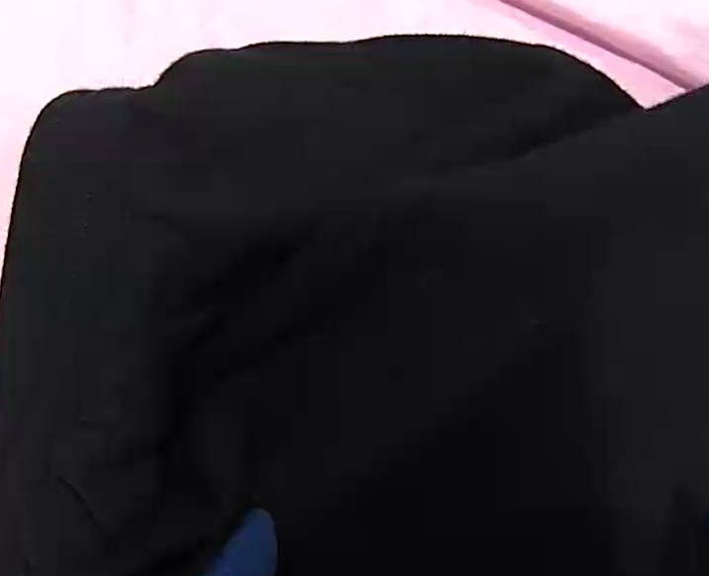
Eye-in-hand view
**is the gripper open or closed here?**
can't tell from this view

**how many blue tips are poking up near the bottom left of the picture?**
just one

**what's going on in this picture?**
a close-up of a piece of dark fabric lying on a pink surface, with a blue tip showing at the bottom edge.

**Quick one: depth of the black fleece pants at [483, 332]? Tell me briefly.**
Estimated at 0.111 metres.

